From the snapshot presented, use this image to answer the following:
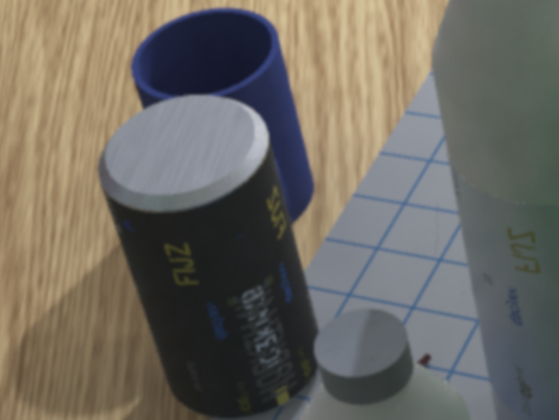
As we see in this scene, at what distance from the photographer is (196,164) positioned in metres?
0.740

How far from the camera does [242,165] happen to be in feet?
2.411

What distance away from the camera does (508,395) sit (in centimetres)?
72.3

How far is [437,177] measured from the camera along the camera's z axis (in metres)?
0.895

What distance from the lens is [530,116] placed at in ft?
2.035

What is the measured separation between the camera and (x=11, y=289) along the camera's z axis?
35.37 inches

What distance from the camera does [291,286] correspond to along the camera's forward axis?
0.779 metres

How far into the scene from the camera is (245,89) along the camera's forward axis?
840mm
